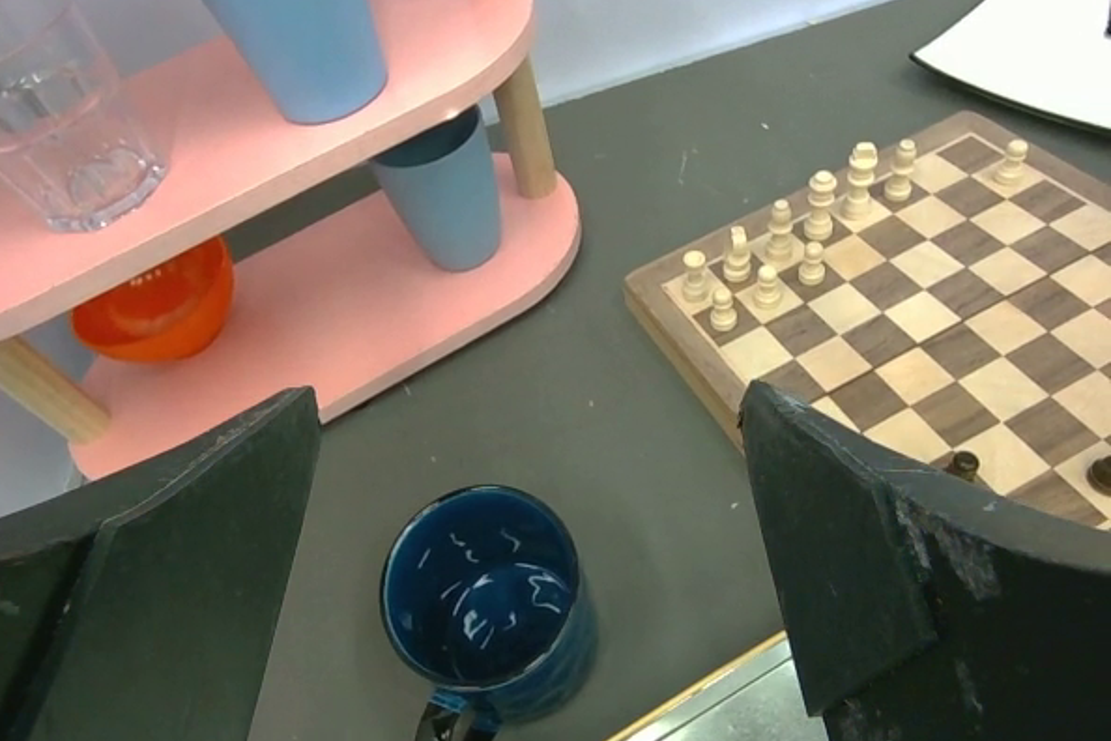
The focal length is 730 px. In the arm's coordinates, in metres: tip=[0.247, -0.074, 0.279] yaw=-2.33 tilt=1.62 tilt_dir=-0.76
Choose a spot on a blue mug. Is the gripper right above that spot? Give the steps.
Blue mug: pixel (487, 599)
Going straight down, the gripper lands at: (646, 728)
Error right in the picture ≈ -0.075 m
Error up in the picture ≈ 0.059 m
Picture right, in the arm's axes = (cos(yaw), sin(yaw)) = (cos(-2.33), sin(-2.33)) = (-0.688, -0.725)
Picture up, in the arm's axes = (-sin(yaw), cos(yaw)) = (0.725, -0.688)
Move = error right × picture right + error up × picture up = -0.075 × (-0.688, -0.725) + 0.059 × (0.725, -0.688) = (0.094, 0.014) m
Goal = tip + move = (0.247, -0.074) + (0.094, 0.014) = (0.341, -0.060) m
Distance to move = √(0.094² + 0.014²) = 0.095 m
Lined up (within 0.02 m)? 0.095 ≥ 0.02, so no
